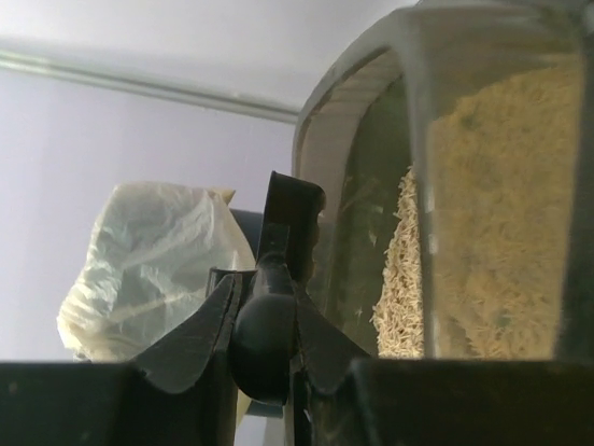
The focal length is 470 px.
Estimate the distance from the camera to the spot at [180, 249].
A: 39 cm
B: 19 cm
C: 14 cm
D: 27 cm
A

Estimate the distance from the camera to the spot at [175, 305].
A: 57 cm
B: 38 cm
B

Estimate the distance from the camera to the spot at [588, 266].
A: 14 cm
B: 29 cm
A

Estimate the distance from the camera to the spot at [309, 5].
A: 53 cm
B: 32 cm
A

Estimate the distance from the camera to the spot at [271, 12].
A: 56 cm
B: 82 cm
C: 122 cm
A

